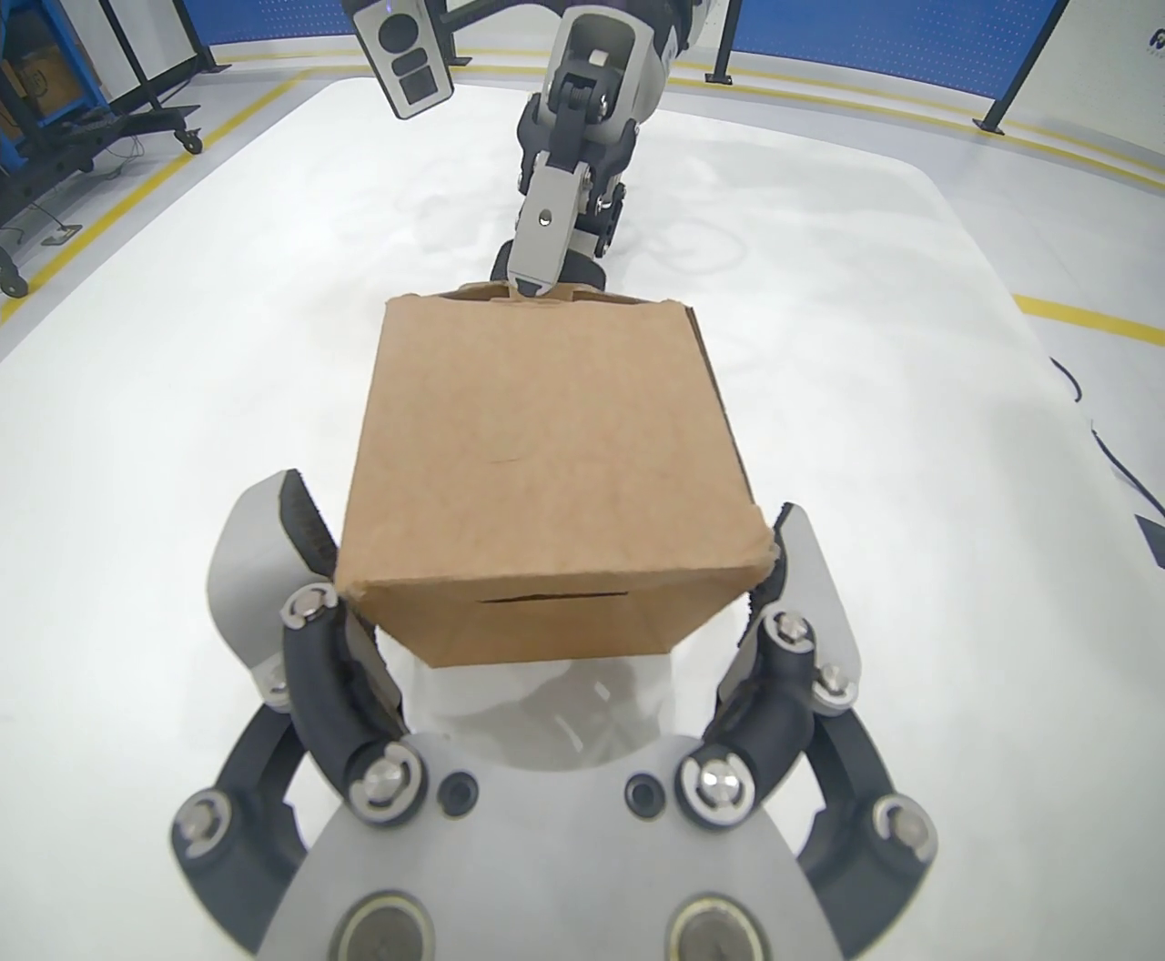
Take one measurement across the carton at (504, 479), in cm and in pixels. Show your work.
Physical size ≈ 8.1 cm
Opposite edges: (351, 483), (745, 475)
Apparent size = √((745 − 351)² + (483 − 475)²) = 394 px
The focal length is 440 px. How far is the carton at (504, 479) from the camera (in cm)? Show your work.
Depth = focal length × physical size ÷ apparent size = 440 × 8.1 ÷ 394 = 9.0 cm
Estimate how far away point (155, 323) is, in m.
0.22
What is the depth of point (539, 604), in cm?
8.8
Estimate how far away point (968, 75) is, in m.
1.92
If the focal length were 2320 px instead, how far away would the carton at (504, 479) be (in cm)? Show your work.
Depth = focal length × physical size ÷ apparent size = 2320 × 8.1 ÷ 394 = 47.7 cm
